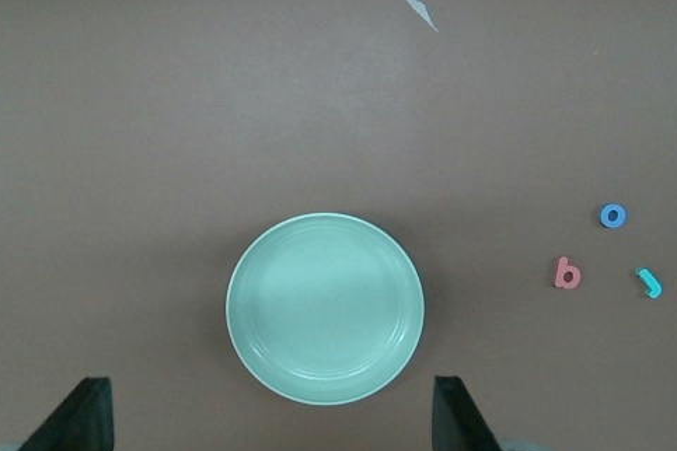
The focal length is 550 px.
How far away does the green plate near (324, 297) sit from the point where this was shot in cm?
56.2 centimeters.

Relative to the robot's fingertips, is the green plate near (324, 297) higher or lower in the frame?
Higher.

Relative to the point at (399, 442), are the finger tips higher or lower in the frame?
Higher.

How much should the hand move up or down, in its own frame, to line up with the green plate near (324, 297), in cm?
9.0 centimeters down.

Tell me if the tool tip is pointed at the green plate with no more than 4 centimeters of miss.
No.

